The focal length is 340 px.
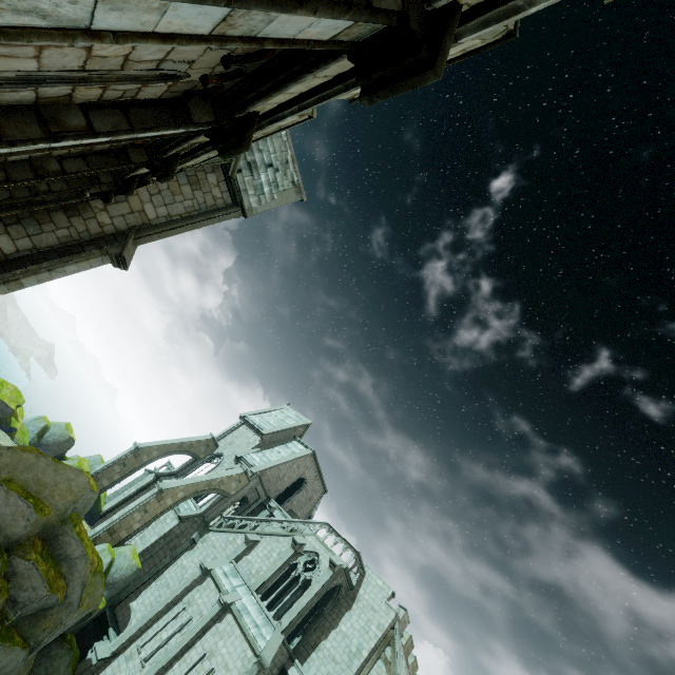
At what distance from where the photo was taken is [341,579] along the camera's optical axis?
23.3m

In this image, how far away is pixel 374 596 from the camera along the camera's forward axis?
23.4m

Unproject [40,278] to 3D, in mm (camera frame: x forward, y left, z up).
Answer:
(11539, 10151, 2001)

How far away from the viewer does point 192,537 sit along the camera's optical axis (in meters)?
26.5

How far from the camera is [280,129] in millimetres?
6801

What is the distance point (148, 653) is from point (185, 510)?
9.23 metres

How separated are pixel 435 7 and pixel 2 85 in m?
3.38

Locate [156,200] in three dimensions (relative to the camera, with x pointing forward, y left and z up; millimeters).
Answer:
(13547, 7260, 5482)

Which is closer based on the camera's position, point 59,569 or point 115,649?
point 59,569

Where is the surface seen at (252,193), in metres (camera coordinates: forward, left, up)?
(16.38, 4.12, 6.98)

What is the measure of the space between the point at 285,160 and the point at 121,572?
90.8 feet

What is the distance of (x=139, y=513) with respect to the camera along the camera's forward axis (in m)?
24.3

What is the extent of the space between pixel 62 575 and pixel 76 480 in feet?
14.0

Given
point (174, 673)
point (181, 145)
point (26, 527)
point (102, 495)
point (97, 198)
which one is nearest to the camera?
point (181, 145)

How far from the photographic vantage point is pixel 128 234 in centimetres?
1292

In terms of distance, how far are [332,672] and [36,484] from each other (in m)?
19.8

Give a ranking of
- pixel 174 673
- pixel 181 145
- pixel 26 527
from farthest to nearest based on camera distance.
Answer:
pixel 174 673 → pixel 26 527 → pixel 181 145

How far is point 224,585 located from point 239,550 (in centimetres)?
253

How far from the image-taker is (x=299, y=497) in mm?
35438

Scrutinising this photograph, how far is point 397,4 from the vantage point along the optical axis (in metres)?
2.20

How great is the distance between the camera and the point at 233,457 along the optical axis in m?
33.6

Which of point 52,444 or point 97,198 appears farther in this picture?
point 52,444

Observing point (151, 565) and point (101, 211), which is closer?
point (101, 211)
